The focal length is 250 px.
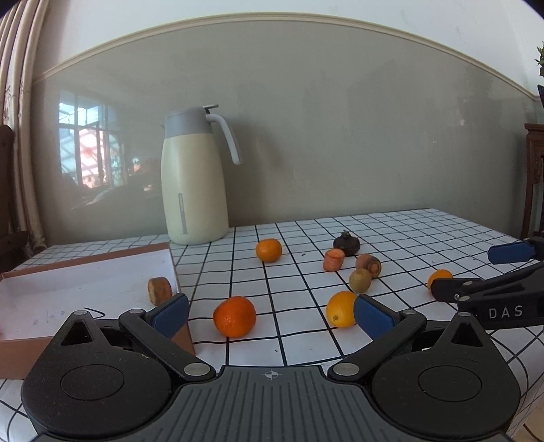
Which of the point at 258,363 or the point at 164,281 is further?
the point at 164,281

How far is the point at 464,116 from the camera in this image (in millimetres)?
615

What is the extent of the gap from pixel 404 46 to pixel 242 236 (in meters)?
0.75

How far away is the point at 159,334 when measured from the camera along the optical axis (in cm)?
7.7

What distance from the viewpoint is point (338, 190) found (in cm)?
63.8

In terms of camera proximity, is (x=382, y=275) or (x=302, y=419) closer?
(x=302, y=419)

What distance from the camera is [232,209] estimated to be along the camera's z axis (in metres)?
0.62

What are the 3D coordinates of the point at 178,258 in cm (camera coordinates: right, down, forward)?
(-16.3, 4.2, 42.5)

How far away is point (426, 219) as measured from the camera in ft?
1.78

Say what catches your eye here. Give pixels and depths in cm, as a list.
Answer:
- tangerine [235, 316]: 21.1 cm
- yellow-orange fruit [341, 308]: 21.4 cm
- cream thermos jug [193, 183]: 46.0 cm
- brown box [85, 268]: 31.1 cm
- brown chunk [159, 290]: 27.0 cm

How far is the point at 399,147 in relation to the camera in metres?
0.62

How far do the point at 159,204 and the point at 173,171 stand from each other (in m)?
0.18

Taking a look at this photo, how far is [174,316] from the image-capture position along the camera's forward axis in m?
0.12

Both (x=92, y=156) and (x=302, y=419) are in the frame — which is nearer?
(x=302, y=419)

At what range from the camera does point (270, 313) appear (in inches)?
10.21

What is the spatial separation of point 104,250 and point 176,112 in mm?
337

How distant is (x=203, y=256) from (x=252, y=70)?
18.33 inches

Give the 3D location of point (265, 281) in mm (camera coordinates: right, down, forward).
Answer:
(-7, 61, 330)
